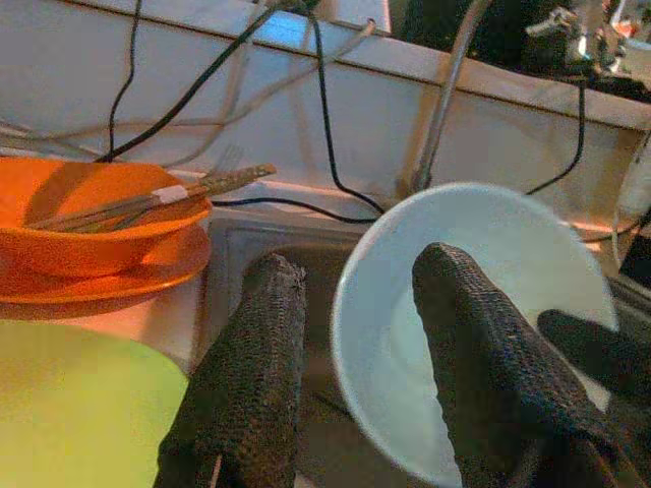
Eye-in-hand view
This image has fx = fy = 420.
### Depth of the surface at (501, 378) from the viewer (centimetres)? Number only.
6.2

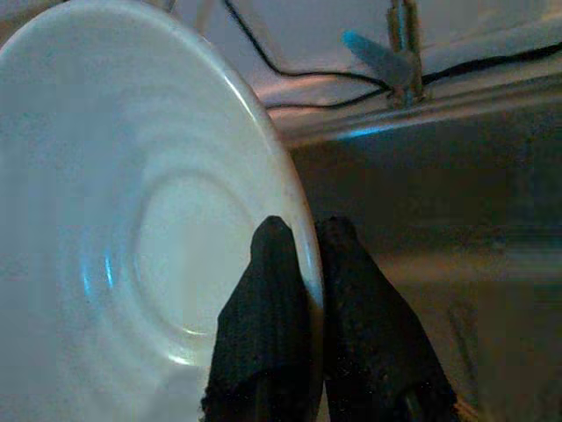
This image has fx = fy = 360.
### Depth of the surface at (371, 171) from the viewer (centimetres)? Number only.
34.2

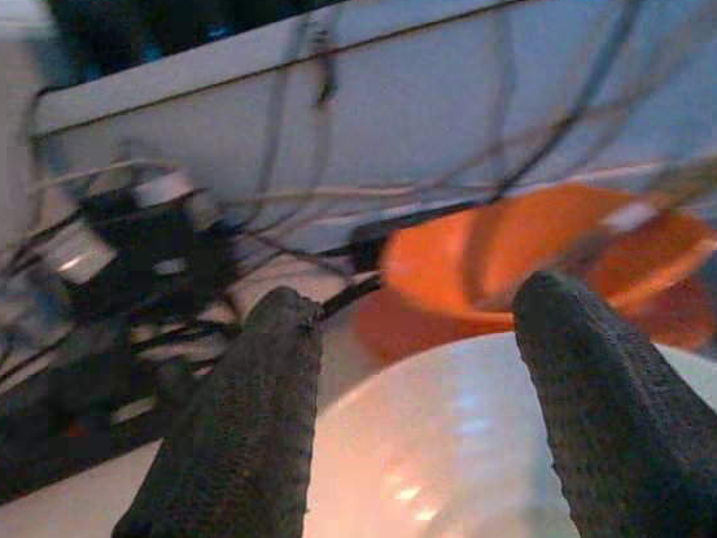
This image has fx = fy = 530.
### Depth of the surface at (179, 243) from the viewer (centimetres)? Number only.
50.5

